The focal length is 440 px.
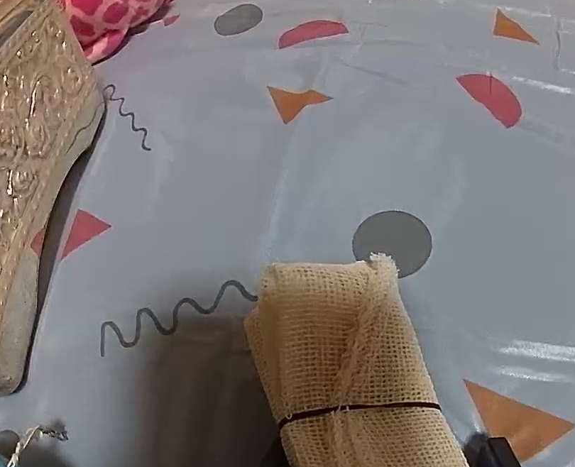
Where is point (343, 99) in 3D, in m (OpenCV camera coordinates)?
(0.023, -0.063, 0.195)

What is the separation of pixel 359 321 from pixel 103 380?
3.83 inches

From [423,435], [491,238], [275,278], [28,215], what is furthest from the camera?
[28,215]

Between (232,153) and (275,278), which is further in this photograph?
(232,153)

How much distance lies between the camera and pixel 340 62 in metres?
0.213

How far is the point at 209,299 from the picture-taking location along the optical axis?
151 mm

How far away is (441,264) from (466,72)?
0.367 ft

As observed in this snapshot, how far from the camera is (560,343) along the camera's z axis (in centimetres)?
11.3

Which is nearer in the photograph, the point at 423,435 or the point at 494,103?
the point at 423,435

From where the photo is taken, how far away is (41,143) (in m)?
0.170

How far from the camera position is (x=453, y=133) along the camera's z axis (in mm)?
171

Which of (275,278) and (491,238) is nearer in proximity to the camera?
(275,278)

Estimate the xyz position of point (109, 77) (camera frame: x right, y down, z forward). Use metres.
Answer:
(-0.121, -0.108, 0.263)

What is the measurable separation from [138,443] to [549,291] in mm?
146

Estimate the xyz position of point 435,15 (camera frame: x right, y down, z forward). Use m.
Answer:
(0.077, -0.133, 0.225)

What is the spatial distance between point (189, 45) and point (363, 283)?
21.6 cm

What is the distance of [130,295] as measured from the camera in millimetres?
160

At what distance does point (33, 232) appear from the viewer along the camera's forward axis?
6.49 inches

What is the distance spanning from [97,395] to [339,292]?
0.096 m

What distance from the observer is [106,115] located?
237mm

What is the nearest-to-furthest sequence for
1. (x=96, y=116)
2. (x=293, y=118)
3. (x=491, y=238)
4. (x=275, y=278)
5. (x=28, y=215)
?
(x=275, y=278)
(x=491, y=238)
(x=28, y=215)
(x=293, y=118)
(x=96, y=116)

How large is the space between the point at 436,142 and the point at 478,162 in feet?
0.065

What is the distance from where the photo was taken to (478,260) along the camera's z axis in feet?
0.447
